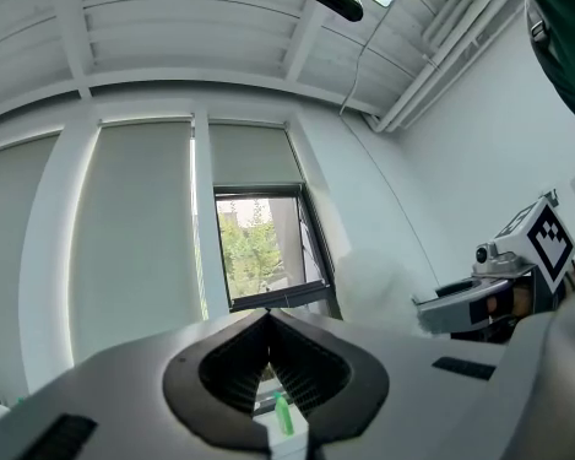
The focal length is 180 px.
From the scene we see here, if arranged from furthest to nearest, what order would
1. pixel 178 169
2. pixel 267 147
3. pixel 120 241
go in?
1. pixel 267 147
2. pixel 178 169
3. pixel 120 241

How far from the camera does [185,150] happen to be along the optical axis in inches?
42.39

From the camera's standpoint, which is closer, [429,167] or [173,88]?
[173,88]

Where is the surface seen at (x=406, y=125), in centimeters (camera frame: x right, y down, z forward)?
(139.3, -116.6, 178.7)

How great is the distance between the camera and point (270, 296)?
106.2 centimetres

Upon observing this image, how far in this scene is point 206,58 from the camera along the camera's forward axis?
3.187 ft

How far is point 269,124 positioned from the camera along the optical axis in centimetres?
144.5

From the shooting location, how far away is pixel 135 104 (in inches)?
34.70

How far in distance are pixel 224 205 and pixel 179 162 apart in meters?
0.426

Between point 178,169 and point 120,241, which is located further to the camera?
point 178,169

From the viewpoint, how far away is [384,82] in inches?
60.79

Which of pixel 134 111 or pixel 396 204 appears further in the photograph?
pixel 396 204

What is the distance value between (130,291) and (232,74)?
154.2 cm

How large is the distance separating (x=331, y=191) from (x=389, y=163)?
93.1 centimetres

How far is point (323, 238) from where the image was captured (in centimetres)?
128.0

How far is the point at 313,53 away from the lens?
116.9cm

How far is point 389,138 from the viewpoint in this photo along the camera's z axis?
75.56 inches

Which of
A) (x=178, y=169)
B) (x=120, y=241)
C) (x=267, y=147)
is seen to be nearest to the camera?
(x=120, y=241)

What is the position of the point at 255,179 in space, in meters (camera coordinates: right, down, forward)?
(-0.215, -0.346, 1.221)

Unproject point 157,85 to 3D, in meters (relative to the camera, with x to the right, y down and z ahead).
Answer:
(-0.972, -1.121, 0.976)

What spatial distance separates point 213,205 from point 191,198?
0.880 ft

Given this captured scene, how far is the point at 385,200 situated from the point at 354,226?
1.524ft

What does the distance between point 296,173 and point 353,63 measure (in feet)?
4.024
